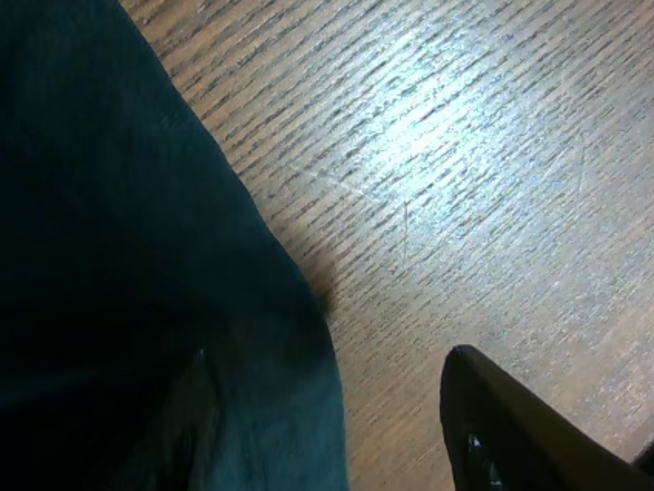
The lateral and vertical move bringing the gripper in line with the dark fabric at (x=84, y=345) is 4.0 centimeters to the left and 1.6 centimeters up.
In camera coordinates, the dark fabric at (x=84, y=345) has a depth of 8.3 centimeters.
